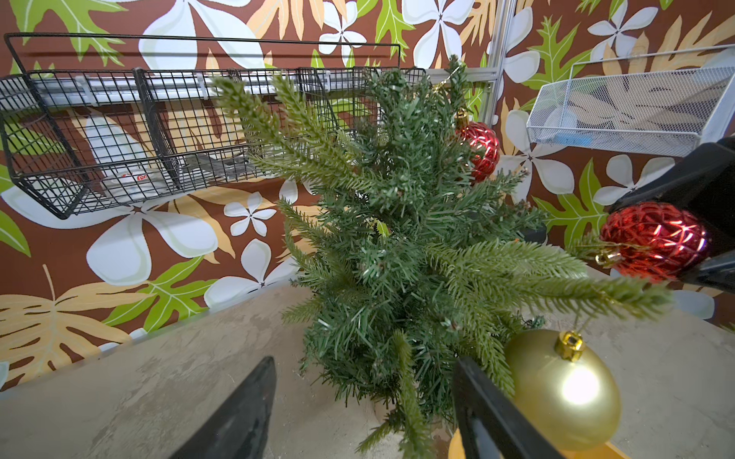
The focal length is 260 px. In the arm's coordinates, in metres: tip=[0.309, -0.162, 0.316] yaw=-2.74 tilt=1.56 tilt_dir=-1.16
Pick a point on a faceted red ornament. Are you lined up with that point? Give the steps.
Faceted red ornament: at (652, 225)
Spot straight below the gripper: below the picture
Error right in the picture ≈ 0.193 m
Error up in the picture ≈ 0.095 m
Picture right, in the arm's axes = (cos(yaw), sin(yaw)) = (cos(-2.74), sin(-2.74)) = (-0.920, -0.391)
Picture up, in the arm's axes = (-sin(yaw), cos(yaw)) = (0.391, -0.920)
Move = error right × picture right + error up × picture up = 0.193 × (-0.920, -0.391) + 0.095 × (0.391, -0.920) = (-0.140, -0.163) m
Goal = tip + move = (0.309, -0.162) + (-0.140, -0.163) = (0.169, -0.325) m
Distance to move = √((-0.140)² + (-0.163)²) = 0.215 m
Lined up (within 0.02 m)? 0.215 ≥ 0.02, so no
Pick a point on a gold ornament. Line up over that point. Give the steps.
Gold ornament: at (567, 394)
Spot straight below the gripper: below the picture
Error right in the picture ≈ 0.101 m
Error up in the picture ≈ 0.017 m
Picture right, in the arm's axes = (cos(yaw), sin(yaw)) = (cos(-2.74), sin(-2.74)) = (-0.920, -0.391)
Picture up, in the arm's axes = (-sin(yaw), cos(yaw)) = (0.391, -0.920)
Move = error right × picture right + error up × picture up = 0.101 × (-0.920, -0.391) + 0.017 × (0.391, -0.920) = (-0.086, -0.055) m
Goal = tip + move = (0.309, -0.162) + (-0.086, -0.055) = (0.223, -0.217) m
Distance to move = √((-0.086)² + (-0.055)²) = 0.102 m
Lined up already (within 0.02 m)? 0.102 ≥ 0.02, so no
